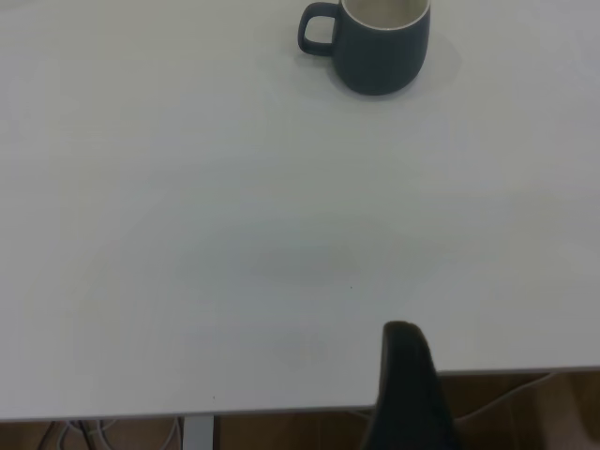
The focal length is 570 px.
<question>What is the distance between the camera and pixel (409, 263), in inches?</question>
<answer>19.6 in</answer>
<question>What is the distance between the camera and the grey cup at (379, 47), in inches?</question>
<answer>20.0 in</answer>
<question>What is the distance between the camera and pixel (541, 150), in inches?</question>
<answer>21.5 in</answer>
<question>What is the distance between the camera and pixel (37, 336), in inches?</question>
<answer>18.6 in</answer>
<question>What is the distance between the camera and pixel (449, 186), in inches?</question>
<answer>20.9 in</answer>
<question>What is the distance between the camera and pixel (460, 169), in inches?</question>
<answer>21.2 in</answer>
